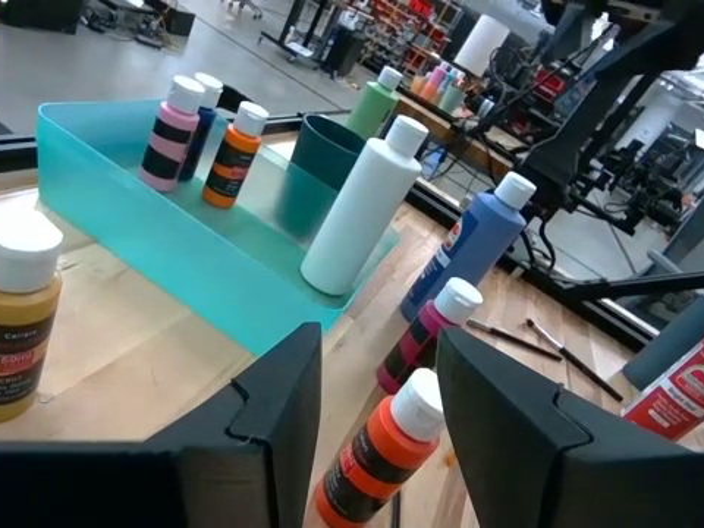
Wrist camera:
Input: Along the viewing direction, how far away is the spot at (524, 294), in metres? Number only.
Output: 0.703
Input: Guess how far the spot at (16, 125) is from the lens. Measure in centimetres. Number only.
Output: 193.7
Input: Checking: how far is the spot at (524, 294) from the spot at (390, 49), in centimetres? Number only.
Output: 316.8
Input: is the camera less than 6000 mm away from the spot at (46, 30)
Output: Yes.
